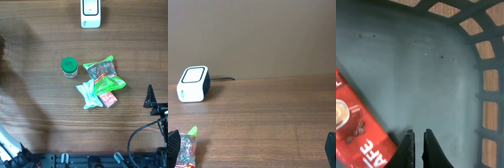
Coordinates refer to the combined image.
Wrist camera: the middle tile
Distance from the claw tips to the scanner @ (193, 84) is estimated at 0.446m.
